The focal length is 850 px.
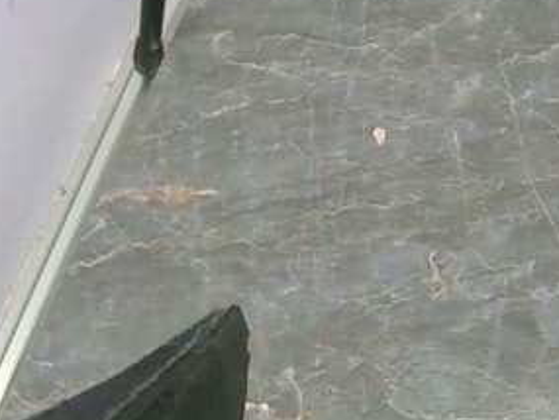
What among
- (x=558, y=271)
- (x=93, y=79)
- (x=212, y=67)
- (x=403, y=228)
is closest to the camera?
(x=558, y=271)

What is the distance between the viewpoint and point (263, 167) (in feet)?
1.514

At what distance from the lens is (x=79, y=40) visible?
553mm

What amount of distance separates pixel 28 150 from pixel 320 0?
7.48 inches

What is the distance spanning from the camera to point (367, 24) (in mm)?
474

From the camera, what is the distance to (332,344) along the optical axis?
1.327ft

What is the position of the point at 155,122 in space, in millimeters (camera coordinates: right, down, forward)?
(-66, -49, 503)

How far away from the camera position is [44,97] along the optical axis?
538 millimetres

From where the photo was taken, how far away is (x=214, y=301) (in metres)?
0.440

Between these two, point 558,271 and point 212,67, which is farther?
point 212,67

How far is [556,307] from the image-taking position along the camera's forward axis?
1.206 feet

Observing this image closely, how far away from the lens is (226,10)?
518 mm

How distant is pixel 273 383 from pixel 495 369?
0.347ft

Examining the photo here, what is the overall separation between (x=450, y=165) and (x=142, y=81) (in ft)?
0.668

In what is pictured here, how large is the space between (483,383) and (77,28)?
1.103 ft

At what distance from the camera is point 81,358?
1.499 feet

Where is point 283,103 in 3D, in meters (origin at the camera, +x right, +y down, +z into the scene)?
(0.004, -0.058, 0.474)

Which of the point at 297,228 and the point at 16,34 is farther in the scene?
the point at 16,34

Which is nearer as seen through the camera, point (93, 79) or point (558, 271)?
point (558, 271)

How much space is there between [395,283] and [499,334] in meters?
0.057

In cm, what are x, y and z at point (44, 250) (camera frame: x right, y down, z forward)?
(-12.5, 2.2, 50.3)

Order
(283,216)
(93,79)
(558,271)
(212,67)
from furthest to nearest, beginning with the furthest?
(93,79) > (212,67) > (283,216) > (558,271)

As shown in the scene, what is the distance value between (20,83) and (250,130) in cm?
14.1
